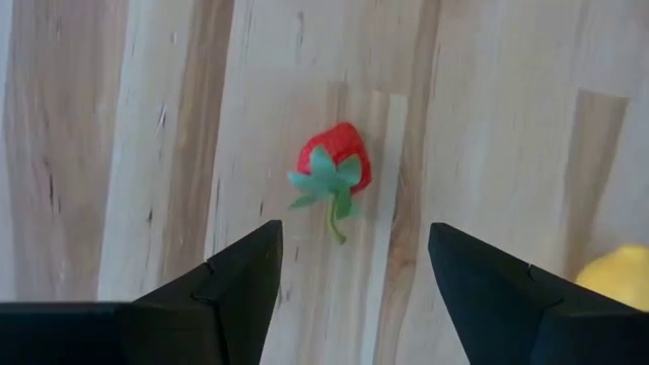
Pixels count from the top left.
Please determine how far apart the strawberry @ column 331, row 166 and the surface at column 329, row 258 are. A rough figure will do. 0.05 metres
Please determine how far apart the surface at column 254, row 56 and the surface at column 430, row 314 are. A rough figure will do. 0.15 metres
Please determine how far apart the surface at column 607, row 197 and the surface at column 135, row 278 are. A rough figure will do. 0.25 metres
Please determine how far apart the surface at column 368, row 197 and the surface at column 35, row 194 are. A rough figure will do. 0.15 metres
Is the surface at column 368, row 197 in front of the strawberry @ column 331, row 166, as seen from the camera? (yes/no) No
